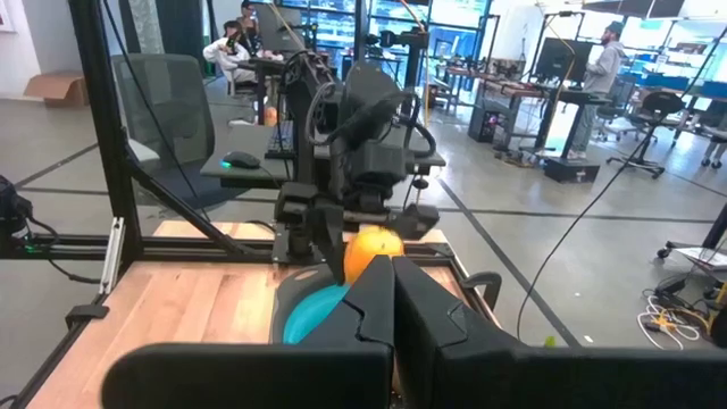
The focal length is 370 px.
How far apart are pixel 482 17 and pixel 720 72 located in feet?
10.068

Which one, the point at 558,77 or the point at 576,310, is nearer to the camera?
the point at 576,310

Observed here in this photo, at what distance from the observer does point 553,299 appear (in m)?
2.269

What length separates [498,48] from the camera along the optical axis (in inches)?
203.64

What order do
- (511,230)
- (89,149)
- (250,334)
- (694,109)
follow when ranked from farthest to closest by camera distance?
(694,109) → (89,149) → (511,230) → (250,334)

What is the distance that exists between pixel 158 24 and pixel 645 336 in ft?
18.724

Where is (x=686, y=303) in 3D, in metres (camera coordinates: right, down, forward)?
(2.008, 0.594, 2.238)

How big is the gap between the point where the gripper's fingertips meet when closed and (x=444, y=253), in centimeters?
84.5

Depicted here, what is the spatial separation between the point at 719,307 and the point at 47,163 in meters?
4.865

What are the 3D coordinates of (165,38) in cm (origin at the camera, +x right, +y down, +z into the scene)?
(-258.4, -224.5, 484.1)

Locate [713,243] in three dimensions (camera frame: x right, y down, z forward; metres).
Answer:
(2.658, 0.273, 2.737)

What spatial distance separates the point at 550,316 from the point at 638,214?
7.560 feet

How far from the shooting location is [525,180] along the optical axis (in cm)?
416.6

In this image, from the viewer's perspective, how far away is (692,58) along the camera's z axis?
15.677 feet

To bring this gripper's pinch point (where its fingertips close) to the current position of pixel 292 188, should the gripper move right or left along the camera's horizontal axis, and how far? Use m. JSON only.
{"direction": "left", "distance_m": 0.080}

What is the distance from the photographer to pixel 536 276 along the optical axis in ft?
8.013

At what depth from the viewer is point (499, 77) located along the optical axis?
5.049 metres

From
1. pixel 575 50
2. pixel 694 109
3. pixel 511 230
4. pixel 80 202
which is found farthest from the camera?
pixel 694 109

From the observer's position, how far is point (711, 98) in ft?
15.484

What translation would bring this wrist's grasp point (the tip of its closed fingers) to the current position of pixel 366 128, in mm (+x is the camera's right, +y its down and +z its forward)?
(-4, -102, 283)

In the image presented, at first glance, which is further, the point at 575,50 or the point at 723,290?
the point at 575,50

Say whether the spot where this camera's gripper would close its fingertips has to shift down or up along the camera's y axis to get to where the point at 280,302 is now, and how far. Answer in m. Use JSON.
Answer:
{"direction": "down", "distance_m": 0.083}

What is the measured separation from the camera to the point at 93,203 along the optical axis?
2569 millimetres

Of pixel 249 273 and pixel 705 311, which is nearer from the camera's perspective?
pixel 249 273

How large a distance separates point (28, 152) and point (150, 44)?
2022 mm

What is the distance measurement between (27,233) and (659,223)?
445.7 centimetres

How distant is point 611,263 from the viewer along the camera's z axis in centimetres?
273.7
